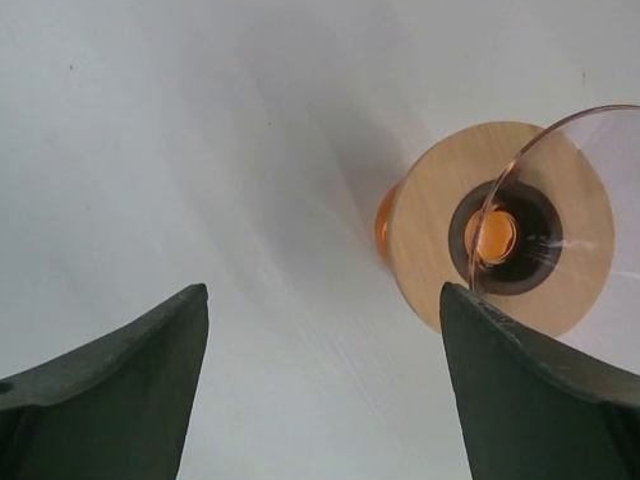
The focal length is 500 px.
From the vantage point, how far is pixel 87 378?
0.081 m

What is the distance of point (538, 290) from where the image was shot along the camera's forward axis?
0.248 metres

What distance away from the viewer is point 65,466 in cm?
7.0

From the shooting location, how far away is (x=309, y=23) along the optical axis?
366 mm

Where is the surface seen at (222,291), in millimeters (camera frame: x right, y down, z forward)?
(-72, 39, 371)

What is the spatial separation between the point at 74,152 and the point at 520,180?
30.2 cm

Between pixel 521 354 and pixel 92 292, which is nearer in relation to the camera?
pixel 521 354

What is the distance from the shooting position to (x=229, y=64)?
364mm

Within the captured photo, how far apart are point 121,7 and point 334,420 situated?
34.2 cm

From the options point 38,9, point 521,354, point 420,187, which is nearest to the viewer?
point 521,354

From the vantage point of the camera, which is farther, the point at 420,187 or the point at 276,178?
the point at 276,178

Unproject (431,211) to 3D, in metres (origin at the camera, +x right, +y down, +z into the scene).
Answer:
(0.055, -0.014, 0.246)

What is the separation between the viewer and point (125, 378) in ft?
0.295

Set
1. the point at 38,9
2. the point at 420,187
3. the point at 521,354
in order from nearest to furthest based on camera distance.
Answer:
the point at 521,354
the point at 420,187
the point at 38,9

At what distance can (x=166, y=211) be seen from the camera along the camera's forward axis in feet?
1.200

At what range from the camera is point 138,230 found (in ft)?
1.198

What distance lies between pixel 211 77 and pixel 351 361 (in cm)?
23.6

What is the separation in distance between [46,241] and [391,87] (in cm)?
27.8

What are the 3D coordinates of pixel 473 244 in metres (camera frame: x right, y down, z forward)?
(0.075, 0.002, 0.241)

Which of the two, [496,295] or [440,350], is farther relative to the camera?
[440,350]

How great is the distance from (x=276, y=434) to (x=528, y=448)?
1.046 feet

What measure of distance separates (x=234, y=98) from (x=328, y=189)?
96mm

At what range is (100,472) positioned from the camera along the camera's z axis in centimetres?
8.1
